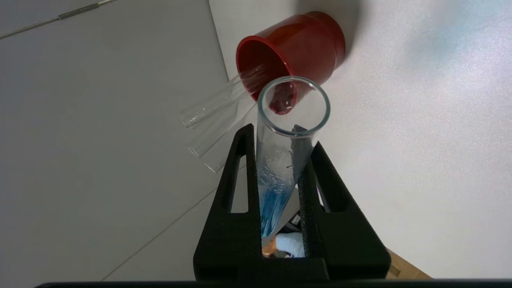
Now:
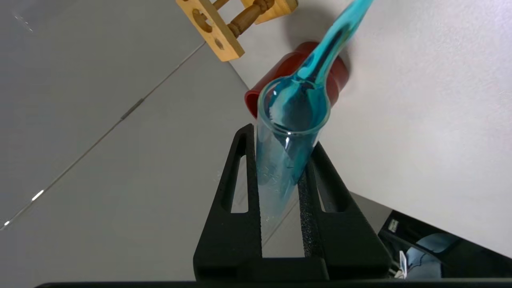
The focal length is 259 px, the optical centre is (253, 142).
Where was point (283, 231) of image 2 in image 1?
[206, 204]
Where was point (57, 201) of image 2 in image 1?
out of view
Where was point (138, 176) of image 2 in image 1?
[62, 98]
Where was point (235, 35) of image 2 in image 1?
out of view
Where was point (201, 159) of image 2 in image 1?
[147, 103]
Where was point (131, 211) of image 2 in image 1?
[38, 139]
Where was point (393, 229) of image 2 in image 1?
[295, 224]
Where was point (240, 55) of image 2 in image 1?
out of view
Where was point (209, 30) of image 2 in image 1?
out of view
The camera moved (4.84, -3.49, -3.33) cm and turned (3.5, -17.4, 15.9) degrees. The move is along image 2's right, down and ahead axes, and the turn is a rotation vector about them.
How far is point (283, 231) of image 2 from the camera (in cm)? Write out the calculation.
Same point in image 1: (206, 204)
Lens distortion: small
Corrected for the turn = (206, 204) rotated by (-3.5, 17.4, -15.9) degrees = (306, 221)
Shift in x = 306 - 283 = 23 px
Pixels from centre = 306 - 253 = 53 px
Depth = (focal length * move right - pixels from centre * move ahead) / shift = (259 * 4.84 - 53 * (-3.33)) / 23 = (1253.56 - (-176.49)) / 23 = 1430.05 / 23 = 62.2 cm
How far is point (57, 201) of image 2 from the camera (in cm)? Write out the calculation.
Same point in image 1: out of view, so can't triangulate
Estimated depth: about 36.8 cm
